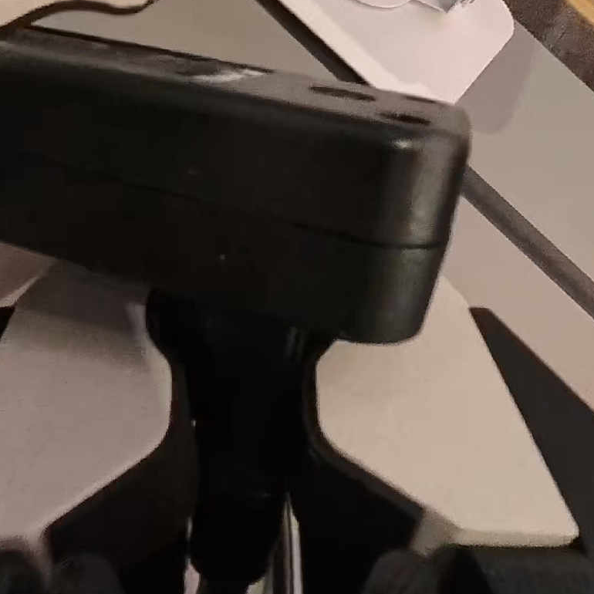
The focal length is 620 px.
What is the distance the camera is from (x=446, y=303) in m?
0.098

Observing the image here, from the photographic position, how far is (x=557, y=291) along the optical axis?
1.293ft

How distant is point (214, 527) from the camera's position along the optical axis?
0.096 m

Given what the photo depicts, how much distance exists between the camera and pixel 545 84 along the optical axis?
0.459m

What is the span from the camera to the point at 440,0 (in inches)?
17.01

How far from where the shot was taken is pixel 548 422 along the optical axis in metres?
0.080

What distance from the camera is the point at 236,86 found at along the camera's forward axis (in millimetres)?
67

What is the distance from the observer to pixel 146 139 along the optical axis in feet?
0.218
